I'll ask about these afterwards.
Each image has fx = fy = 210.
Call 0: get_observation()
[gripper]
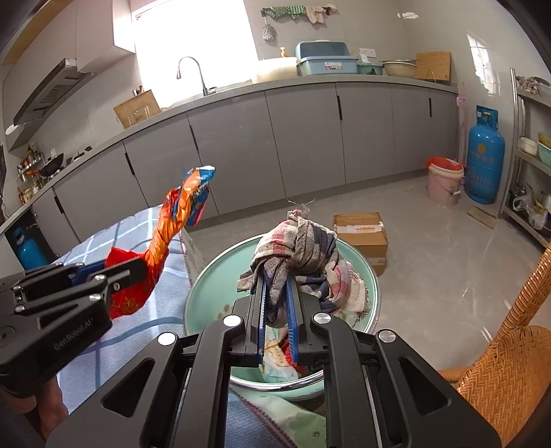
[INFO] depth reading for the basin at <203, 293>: 254 millimetres
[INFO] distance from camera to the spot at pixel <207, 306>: 253 millimetres
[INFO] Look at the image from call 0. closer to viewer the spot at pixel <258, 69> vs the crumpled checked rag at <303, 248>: The crumpled checked rag at <303, 248>
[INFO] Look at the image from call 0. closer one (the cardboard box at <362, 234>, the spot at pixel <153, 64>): The cardboard box at <362, 234>
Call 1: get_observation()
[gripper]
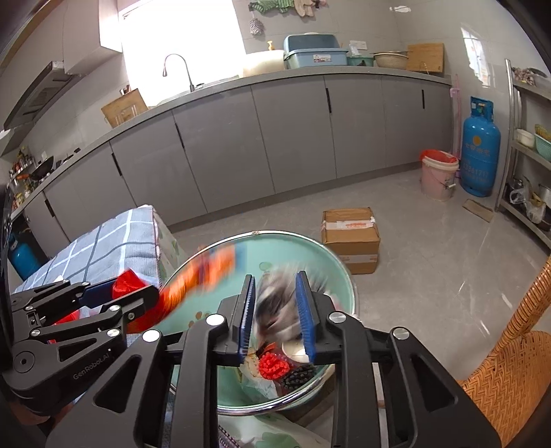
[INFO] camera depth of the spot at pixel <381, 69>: 904 millimetres
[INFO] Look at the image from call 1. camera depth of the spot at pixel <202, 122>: 963 millimetres
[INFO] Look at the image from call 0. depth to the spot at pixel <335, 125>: 1098 millimetres
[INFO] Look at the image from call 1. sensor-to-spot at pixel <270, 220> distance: 1206 millimetres
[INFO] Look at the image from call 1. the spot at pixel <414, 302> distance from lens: 603 millimetres
